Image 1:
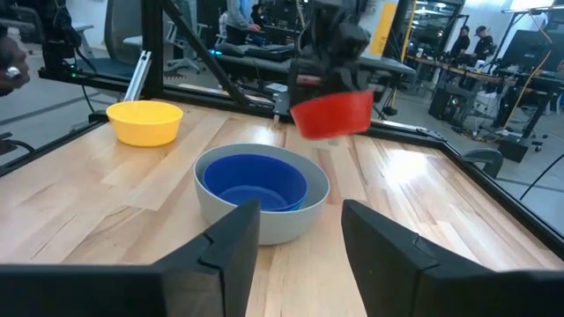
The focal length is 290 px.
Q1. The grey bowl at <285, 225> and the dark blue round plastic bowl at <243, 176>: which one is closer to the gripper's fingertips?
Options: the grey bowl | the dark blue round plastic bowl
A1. the grey bowl

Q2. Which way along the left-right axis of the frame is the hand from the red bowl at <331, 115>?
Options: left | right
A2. left

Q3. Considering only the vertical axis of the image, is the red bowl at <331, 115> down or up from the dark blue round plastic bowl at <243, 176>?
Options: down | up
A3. up

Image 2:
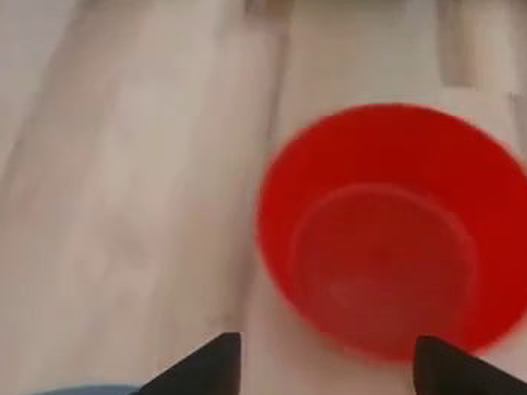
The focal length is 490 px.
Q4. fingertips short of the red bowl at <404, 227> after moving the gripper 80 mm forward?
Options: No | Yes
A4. Yes

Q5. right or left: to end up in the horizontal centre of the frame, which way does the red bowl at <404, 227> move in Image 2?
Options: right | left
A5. left

